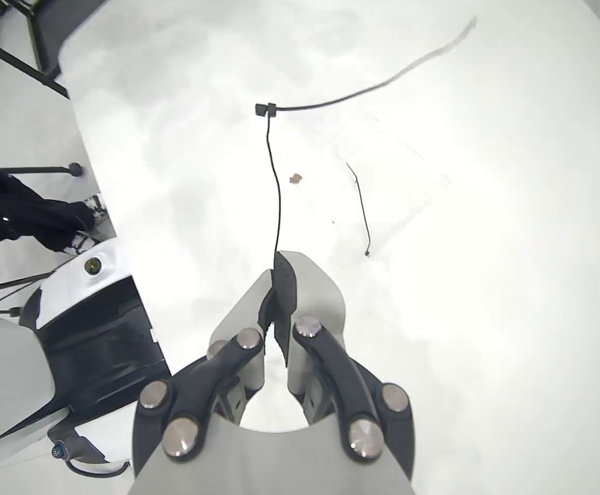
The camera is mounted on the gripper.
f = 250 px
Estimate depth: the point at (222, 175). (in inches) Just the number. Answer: 11.5
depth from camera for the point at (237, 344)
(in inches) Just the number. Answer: 3.2
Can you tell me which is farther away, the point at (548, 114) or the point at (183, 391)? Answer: point at (548, 114)
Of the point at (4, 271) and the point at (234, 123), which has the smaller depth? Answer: point at (234, 123)
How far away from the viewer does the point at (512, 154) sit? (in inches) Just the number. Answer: 9.9
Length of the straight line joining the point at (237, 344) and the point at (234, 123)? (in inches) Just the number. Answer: 11.1
